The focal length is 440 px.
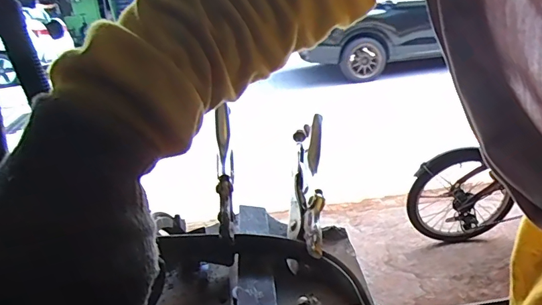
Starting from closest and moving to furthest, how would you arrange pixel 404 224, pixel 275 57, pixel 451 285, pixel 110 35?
pixel 110 35 < pixel 275 57 < pixel 451 285 < pixel 404 224

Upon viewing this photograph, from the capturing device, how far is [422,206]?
195.2 centimetres

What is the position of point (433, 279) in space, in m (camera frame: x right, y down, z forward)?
(0.637, 0.498, 1.709)

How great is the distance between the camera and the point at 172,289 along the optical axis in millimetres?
468

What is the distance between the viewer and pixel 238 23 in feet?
0.79

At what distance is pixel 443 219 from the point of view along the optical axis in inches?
77.60

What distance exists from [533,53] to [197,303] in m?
0.36

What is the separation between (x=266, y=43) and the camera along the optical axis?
0.853 feet

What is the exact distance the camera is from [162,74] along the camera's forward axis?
218 millimetres

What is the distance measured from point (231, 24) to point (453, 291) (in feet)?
5.35

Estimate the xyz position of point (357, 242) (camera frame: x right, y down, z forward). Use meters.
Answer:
(0.421, 0.440, 2.136)

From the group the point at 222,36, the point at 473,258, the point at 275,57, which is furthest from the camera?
the point at 473,258

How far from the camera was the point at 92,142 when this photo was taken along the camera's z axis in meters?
0.21

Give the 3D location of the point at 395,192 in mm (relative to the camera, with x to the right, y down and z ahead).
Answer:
(793, 251, 2780)

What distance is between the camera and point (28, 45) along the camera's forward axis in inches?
21.65

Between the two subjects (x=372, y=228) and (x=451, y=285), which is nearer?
(x=451, y=285)

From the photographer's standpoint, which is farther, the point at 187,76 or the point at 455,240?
the point at 455,240

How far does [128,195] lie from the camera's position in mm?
214

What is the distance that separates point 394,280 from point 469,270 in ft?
1.01

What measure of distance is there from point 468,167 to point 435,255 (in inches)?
16.38

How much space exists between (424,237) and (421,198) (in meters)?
0.25

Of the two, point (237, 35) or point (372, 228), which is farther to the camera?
point (372, 228)

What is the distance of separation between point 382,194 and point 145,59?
2682 millimetres
